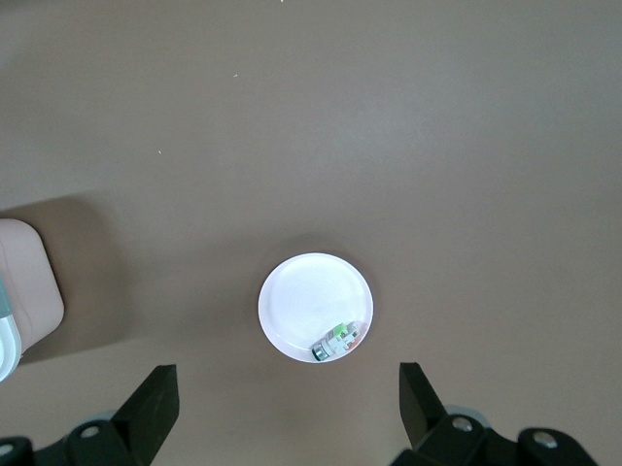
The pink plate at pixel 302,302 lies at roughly 61.5 cm from the camera.
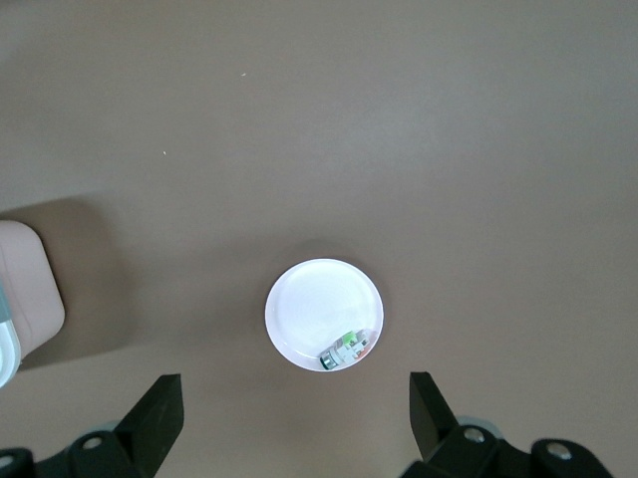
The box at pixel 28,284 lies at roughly 54.4 cm from the camera.
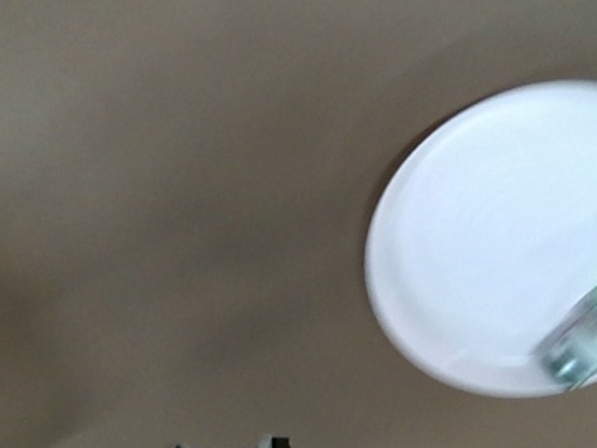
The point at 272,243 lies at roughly 37.7 cm from the camera.
